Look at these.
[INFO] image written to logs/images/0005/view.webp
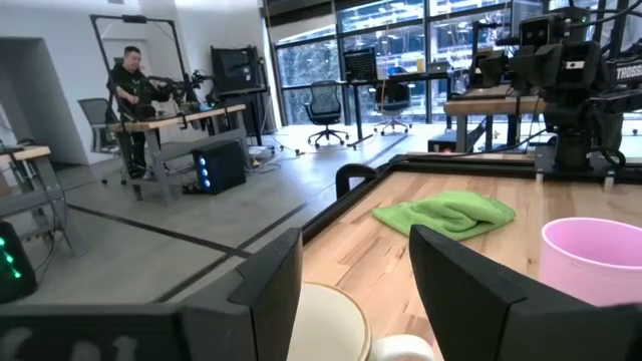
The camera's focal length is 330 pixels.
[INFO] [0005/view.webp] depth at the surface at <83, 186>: 4.4 m.
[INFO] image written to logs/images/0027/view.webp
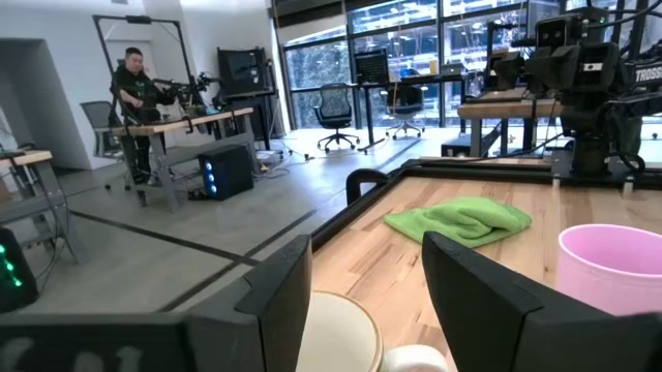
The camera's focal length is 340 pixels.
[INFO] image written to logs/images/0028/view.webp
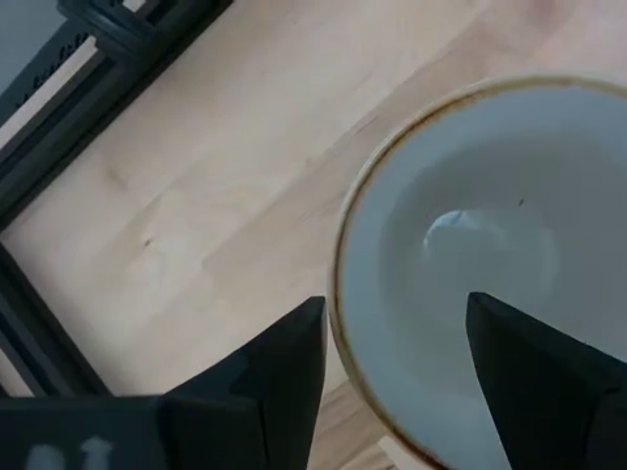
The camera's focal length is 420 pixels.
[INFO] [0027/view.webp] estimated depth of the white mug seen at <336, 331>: 0.2 m.
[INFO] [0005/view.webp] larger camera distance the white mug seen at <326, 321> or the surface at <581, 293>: The surface at <581, 293>.
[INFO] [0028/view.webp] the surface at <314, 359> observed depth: 0.1 m.
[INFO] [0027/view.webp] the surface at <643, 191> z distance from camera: 0.6 m.
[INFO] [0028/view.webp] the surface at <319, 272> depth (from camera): 0.2 m.
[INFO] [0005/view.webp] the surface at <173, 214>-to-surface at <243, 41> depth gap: 2.1 m.
